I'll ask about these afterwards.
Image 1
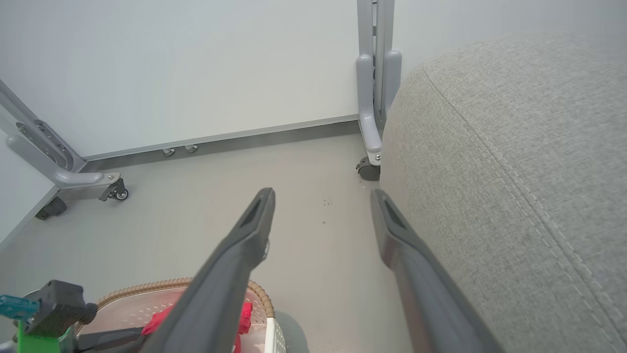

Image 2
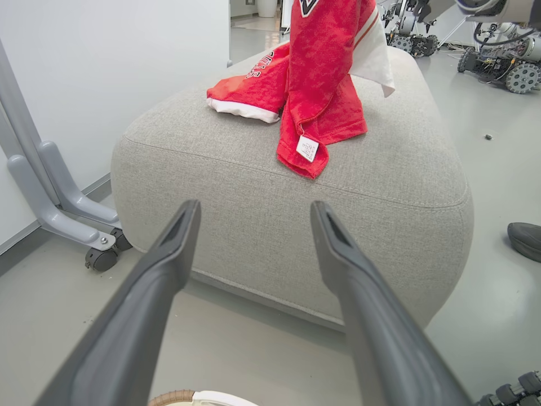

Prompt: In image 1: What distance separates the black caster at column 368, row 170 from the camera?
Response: 611 millimetres

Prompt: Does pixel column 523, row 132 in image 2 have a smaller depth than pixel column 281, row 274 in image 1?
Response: no

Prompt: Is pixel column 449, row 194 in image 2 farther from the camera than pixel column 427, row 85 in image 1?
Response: yes

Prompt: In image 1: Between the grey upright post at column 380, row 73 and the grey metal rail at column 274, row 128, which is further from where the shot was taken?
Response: the grey metal rail

